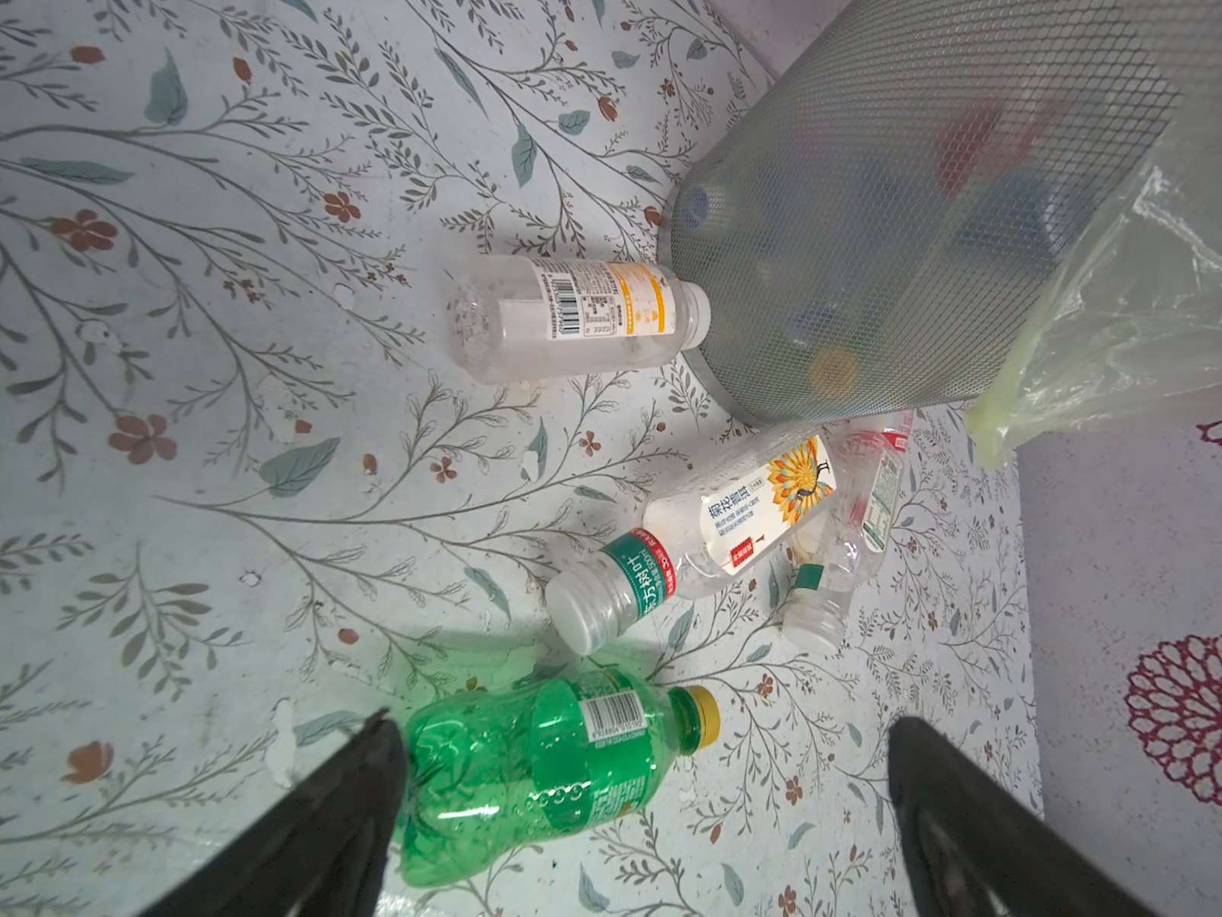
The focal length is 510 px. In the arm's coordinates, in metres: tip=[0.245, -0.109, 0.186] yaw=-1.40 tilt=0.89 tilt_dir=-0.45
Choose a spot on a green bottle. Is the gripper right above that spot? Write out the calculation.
Green bottle: pixel (535, 762)
Where the gripper would land: (416, 646)
Error right in the picture ~ 0.038 m
Error up in the picture ~ -0.040 m
Picture right, in the arm's axes = (cos(yaw), sin(yaw)) = (cos(-1.40), sin(-1.40)) = (0.170, -0.985)
Picture up, in the arm's axes = (-sin(yaw), cos(yaw)) = (0.985, 0.170)
Move = error right * picture right + error up * picture up = 0.038 * (0.170, -0.985) + (-0.040) * (0.985, 0.170) = (-0.033, -0.044) m
New position = tip + move = (0.245, -0.109) + (-0.033, -0.044) = (0.212, -0.153) m
Distance to move = sqrt((-0.033)**2 + (-0.044)**2) = 0.055 m
Lined up (within 0.02 m)? 0.055 >= 0.02, so no
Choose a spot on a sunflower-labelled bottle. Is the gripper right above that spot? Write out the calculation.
Sunflower-labelled bottle: pixel (723, 513)
Where the gripper would land: (416, 646)
Error right in the picture ~ 0.140 m
Error up in the picture ~ 0.061 m
Picture right, in the arm's axes = (cos(yaw), sin(yaw)) = (cos(-1.40), sin(-1.40)) = (0.170, -0.985)
Picture up, in the arm's axes = (-sin(yaw), cos(yaw)) = (0.985, 0.170)
Move = error right * picture right + error up * picture up = 0.140 * (0.170, -0.985) + 0.061 * (0.985, 0.170) = (0.084, -0.128) m
New position = tip + move = (0.245, -0.109) + (0.084, -0.128) = (0.329, -0.237) m
Distance to move = sqrt(0.084**2 + (-0.128)**2) = 0.153 m
Lined up (within 0.02 m)? 0.153 >= 0.02, so no
